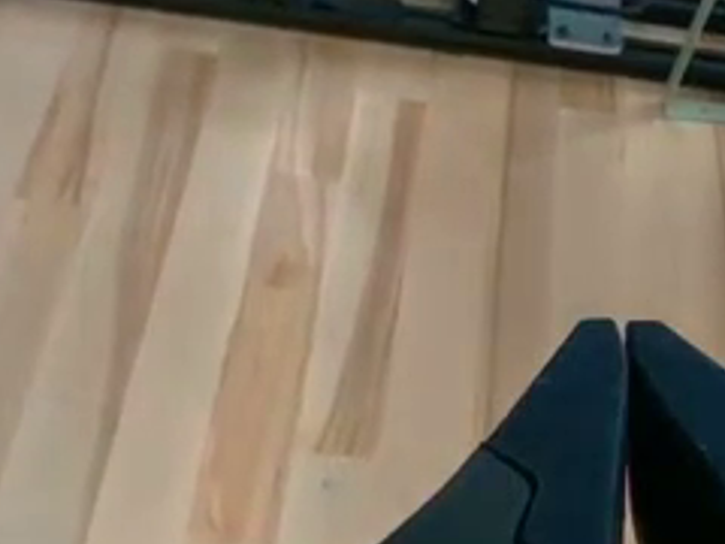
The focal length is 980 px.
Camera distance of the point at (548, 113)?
The depth is 62.8 centimetres.

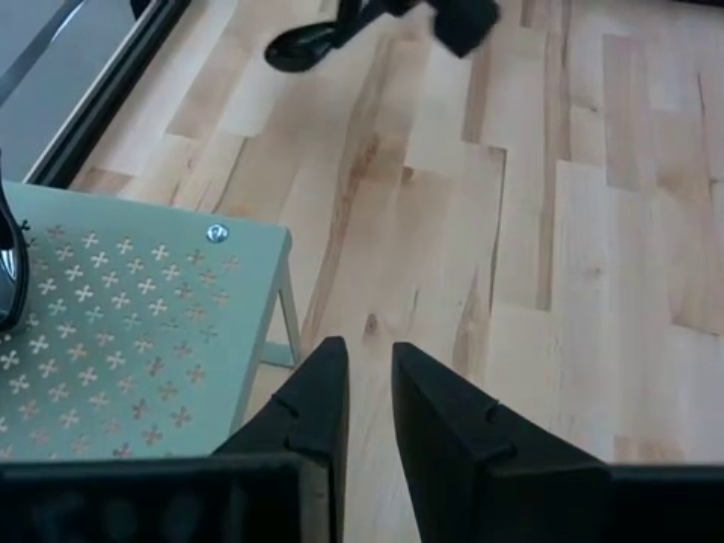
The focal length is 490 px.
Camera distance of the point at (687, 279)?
The depth is 39.3 centimetres.

